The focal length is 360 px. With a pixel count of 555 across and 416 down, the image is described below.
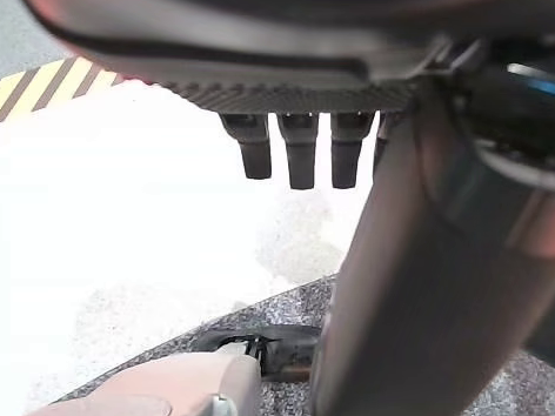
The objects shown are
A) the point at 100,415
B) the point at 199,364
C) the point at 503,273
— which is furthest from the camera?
the point at 199,364

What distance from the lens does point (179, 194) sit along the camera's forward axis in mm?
571

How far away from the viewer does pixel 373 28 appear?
0.049 metres

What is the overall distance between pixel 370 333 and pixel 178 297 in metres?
0.501

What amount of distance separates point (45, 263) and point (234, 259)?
0.254m

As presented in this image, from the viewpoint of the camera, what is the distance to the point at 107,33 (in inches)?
2.19

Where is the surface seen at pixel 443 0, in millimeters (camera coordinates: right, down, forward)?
(22, -28, 45)

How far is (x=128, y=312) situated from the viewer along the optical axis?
0.521m

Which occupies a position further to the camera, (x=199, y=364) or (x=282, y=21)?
(x=199, y=364)

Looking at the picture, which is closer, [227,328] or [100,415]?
[100,415]

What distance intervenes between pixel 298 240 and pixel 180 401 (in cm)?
34.6

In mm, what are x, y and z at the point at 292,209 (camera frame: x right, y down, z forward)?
(24, 5, 560)

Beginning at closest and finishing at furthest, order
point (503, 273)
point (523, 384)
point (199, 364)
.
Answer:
point (503, 273)
point (199, 364)
point (523, 384)

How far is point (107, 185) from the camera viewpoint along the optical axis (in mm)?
578

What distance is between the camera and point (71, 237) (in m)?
0.554

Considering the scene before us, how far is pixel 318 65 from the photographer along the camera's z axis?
0.055 meters

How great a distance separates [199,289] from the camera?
527 millimetres

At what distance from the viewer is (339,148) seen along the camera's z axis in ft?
0.536

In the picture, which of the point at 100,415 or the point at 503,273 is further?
the point at 100,415

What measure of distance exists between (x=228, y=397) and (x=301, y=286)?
11.41 inches

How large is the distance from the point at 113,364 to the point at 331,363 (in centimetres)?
51.2

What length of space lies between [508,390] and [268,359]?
13.08 inches

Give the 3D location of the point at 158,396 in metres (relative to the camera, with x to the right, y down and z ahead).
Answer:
(-0.067, 0.108, 0.217)
